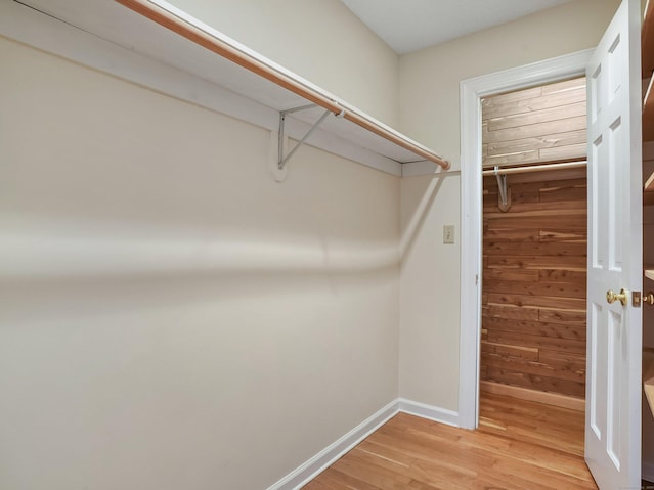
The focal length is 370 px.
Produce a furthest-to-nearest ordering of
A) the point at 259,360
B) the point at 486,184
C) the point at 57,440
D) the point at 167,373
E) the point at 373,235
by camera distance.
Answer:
1. the point at 486,184
2. the point at 373,235
3. the point at 259,360
4. the point at 167,373
5. the point at 57,440

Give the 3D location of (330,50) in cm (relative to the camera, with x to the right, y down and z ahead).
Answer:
(2, -96, 184)

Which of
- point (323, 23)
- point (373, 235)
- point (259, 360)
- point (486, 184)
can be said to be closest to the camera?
point (259, 360)

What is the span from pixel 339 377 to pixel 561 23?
2154 millimetres

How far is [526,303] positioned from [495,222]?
24.7 inches

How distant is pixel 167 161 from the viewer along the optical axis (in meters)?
1.13

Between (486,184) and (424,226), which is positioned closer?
(424,226)

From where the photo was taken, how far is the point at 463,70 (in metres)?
2.21

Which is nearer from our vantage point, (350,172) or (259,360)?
(259,360)

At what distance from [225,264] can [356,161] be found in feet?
3.24

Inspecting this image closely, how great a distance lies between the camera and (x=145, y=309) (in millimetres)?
1080

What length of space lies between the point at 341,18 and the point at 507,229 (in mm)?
1843

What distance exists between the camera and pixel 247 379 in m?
1.38

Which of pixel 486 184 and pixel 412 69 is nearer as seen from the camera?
pixel 412 69

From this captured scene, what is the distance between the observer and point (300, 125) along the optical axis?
1573 millimetres

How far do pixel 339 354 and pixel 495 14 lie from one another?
199 cm

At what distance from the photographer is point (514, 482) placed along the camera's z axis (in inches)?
64.9

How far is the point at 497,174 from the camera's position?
253 cm

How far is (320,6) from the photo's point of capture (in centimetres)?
177

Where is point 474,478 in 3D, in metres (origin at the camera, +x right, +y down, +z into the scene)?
(0.67, 1.05, 1.68)

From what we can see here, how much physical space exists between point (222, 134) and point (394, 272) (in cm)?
145

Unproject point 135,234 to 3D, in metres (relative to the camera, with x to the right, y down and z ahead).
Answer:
(-0.54, -0.03, 1.05)

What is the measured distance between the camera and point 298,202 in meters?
1.62
